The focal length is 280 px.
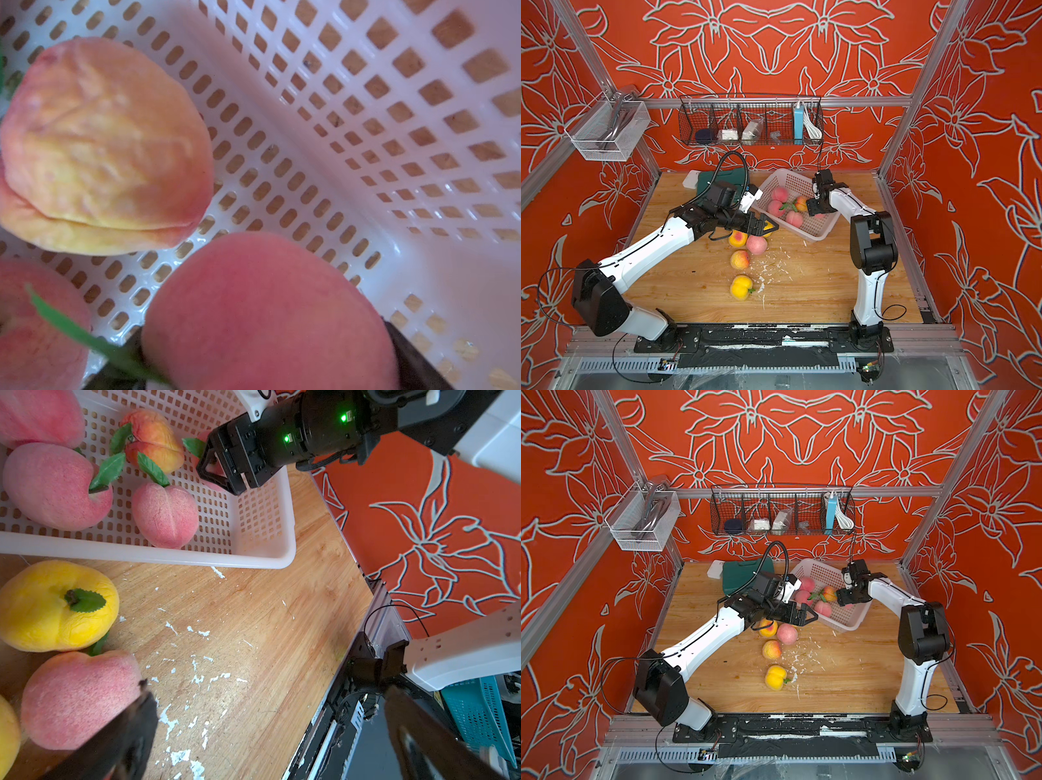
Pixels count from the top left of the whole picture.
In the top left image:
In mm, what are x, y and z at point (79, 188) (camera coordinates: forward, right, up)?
(79, -50, 2)

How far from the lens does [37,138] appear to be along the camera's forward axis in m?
0.08

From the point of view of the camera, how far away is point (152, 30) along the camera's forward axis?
13.8 cm

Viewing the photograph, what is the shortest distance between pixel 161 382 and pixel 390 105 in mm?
94

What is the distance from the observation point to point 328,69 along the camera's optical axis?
94 millimetres

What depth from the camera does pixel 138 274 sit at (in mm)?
148

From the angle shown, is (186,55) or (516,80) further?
(186,55)

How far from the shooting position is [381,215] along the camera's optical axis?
0.467 feet

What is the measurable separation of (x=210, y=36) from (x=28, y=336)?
134 mm

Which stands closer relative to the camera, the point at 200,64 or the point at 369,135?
the point at 369,135

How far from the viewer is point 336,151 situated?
13.1 cm

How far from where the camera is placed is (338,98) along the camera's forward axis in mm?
101

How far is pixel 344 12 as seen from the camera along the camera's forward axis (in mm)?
75

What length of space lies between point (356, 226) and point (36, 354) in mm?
140

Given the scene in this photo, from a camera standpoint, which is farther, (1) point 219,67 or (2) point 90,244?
(1) point 219,67

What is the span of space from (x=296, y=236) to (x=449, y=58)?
10.1cm

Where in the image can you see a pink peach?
[264,325]

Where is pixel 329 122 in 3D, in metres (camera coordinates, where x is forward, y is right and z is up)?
(0.117, 0.029, 0.029)
